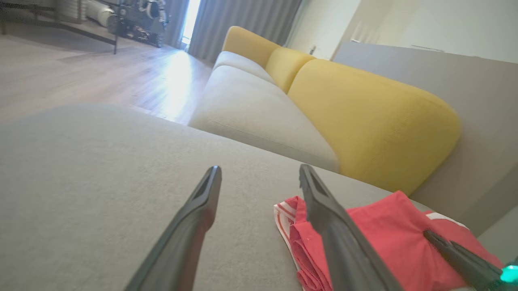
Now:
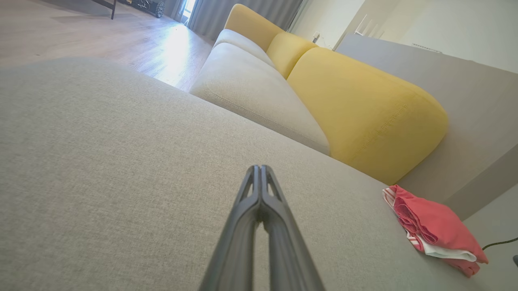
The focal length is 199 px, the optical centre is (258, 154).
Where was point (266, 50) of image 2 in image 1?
[265, 67]
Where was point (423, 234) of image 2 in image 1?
hidden
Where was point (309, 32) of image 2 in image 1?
[306, 44]
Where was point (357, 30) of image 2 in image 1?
[352, 38]
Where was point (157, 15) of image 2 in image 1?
[157, 45]
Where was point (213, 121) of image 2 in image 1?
[210, 157]
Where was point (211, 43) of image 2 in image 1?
[211, 65]
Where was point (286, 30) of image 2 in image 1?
[283, 45]
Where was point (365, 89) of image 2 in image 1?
[368, 98]
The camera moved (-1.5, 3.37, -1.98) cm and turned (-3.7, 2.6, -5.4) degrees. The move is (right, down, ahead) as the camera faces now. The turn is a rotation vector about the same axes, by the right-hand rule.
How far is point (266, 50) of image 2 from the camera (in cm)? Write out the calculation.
Same point in image 1: (265, 67)
Lens distortion: small
Corrected for the turn = (265, 67) rotated by (3.7, -2.6, 5.4) degrees = (265, 52)
Parallax in y = 52 - 50 = 2 px, too small to triangulate
Depth ~ 259.9 cm
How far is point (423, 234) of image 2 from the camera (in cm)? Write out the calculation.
Same point in image 1: hidden, so can't triangulate
Depth ~ 37.1 cm
